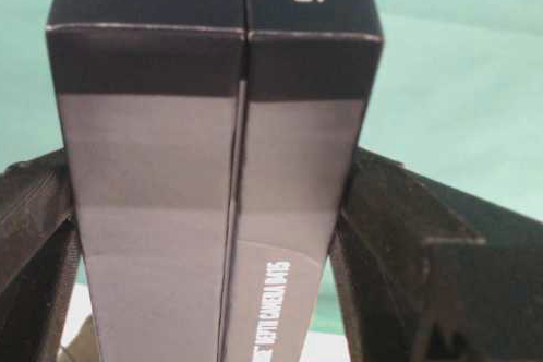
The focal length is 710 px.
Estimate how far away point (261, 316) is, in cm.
14.9
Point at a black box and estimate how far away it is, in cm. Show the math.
Position in the image: (214, 115)
Endpoints: (60, 116), (363, 116)
Size in pixels = 363 - 60 = 303 px
Actual size: about 4.6 cm
Distance = focal length * actual size / size in pixels = 710 * 4.6 / 303 = 10.8 cm
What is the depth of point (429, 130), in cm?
46.0
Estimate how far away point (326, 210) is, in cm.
12.8
